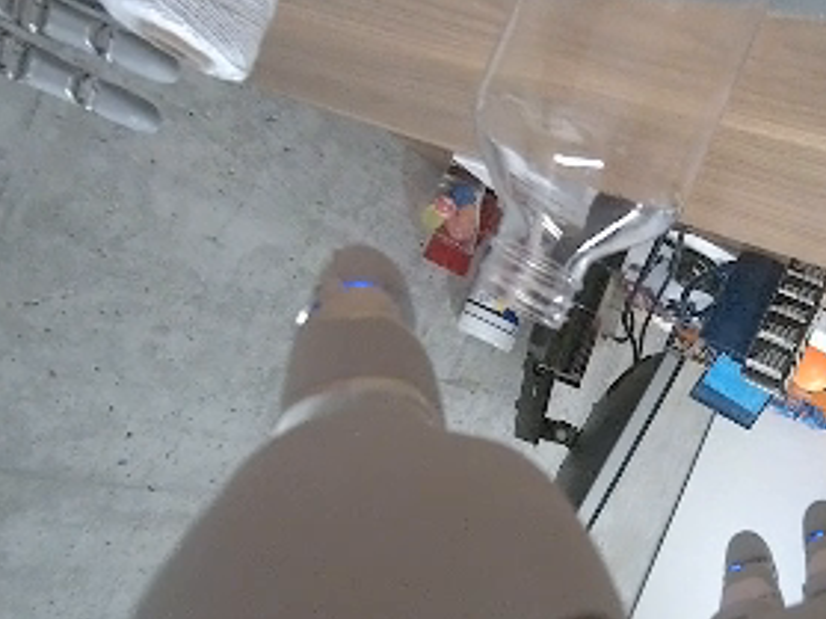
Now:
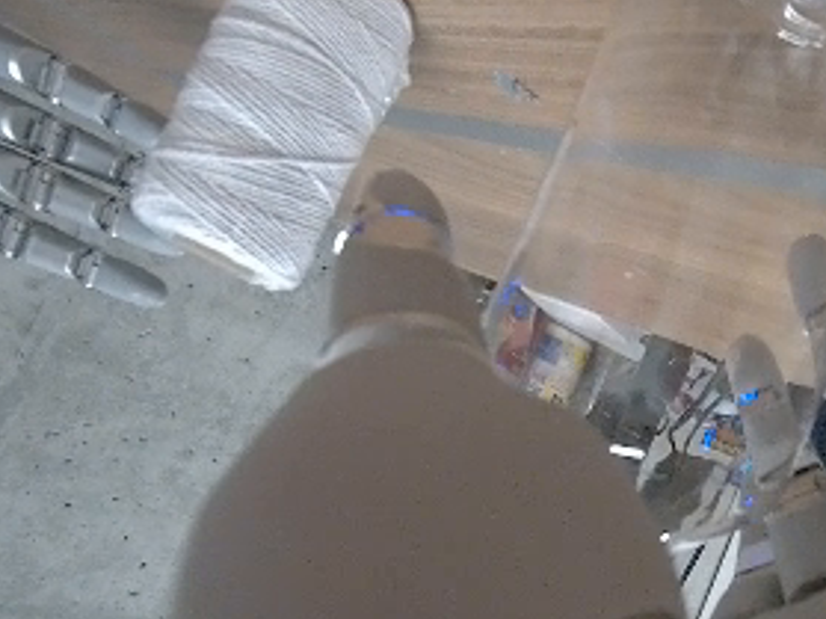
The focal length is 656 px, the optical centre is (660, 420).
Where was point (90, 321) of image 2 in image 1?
[58, 192]
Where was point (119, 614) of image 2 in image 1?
[111, 480]
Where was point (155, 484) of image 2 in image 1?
[134, 357]
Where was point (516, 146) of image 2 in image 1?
out of view
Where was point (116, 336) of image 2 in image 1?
[85, 209]
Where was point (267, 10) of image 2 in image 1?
out of view
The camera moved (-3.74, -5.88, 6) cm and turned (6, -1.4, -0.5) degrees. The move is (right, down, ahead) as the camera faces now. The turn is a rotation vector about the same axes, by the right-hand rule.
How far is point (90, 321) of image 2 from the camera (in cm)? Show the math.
Match in image 1: (58, 192)
Lens distortion: small, but non-square pixels can throw off triangulation
Depth ~ 67.9 cm
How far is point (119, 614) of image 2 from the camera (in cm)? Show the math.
Match in image 1: (111, 480)
Lens distortion: small, but non-square pixels can throw off triangulation
Depth ~ 78.3 cm
